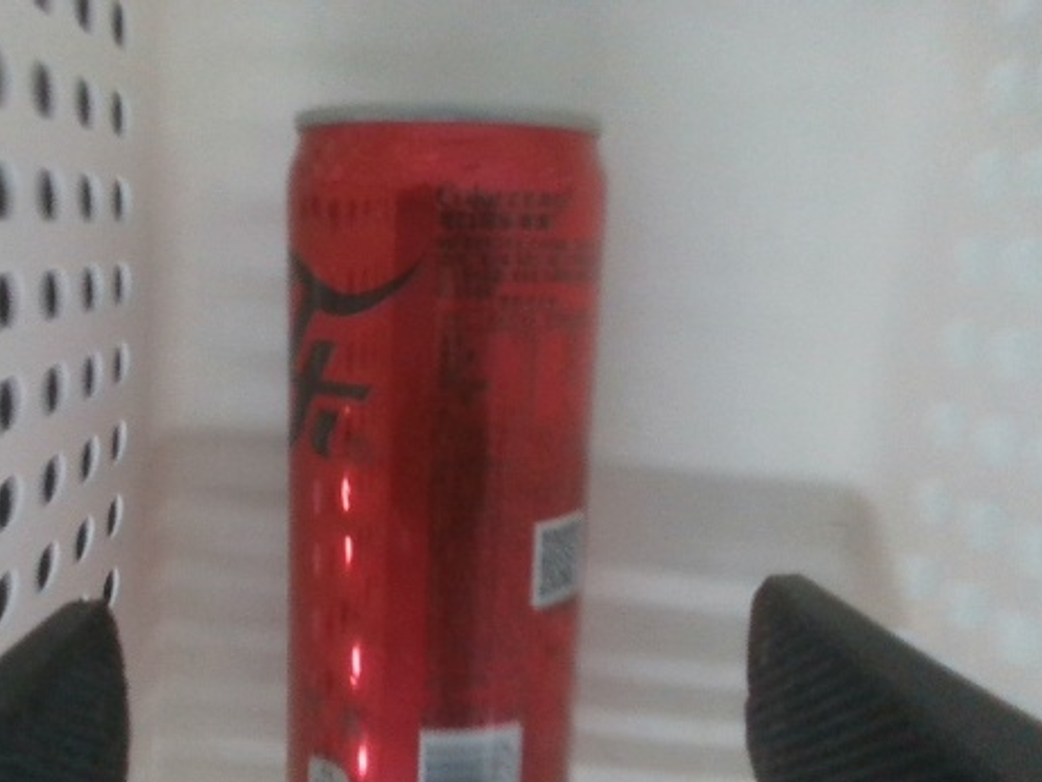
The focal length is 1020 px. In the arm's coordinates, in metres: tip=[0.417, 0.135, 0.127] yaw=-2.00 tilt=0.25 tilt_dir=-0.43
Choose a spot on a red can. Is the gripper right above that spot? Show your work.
Red can: pixel (446, 453)
Going straight down, the gripper lands at: (437, 555)
Gap right in the picture: about 0.002 m
Gap up in the picture: about 0.017 m
Picture right, in the arm's axes = (cos(yaw), sin(yaw)) = (cos(-2.00), sin(-2.00)) = (-0.416, -0.909)
Picture up, in the arm's axes = (-sin(yaw), cos(yaw)) = (0.909, -0.416)
Move = gap right * picture right + gap up * picture up = 0.002 * (-0.416, -0.909) + 0.017 * (0.909, -0.416) = (0.015, -0.009) m
New position = tip + move = (0.417, 0.135) + (0.015, -0.009) = (0.432, 0.126) m
Distance to move = sqrt(0.015^2 + (-0.009)^2) = 0.017 m
Lined up (within 0.02 m)? 0.017 < 0.02, so yes
